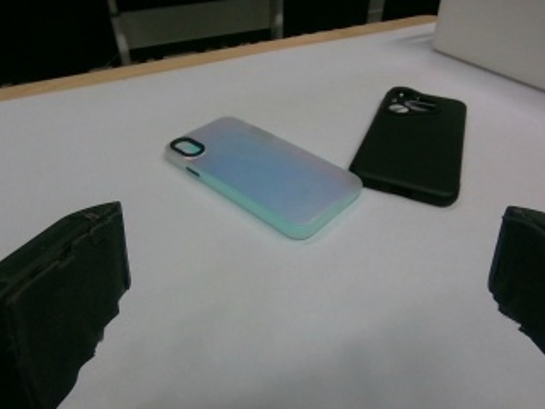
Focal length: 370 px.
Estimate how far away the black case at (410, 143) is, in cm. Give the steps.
Physical size ≈ 7.4 cm
Opposite edges: (367, 132), (461, 156)
Apparent size = √((461 − 367)² + (156 − 132)²) = 97 px
Distance = focal length × physical size / apparent size = 370 × 7.4 / 97 = 28.2 cm
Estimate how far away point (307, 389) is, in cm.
16.0
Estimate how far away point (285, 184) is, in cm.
25.6
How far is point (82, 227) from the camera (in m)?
0.07
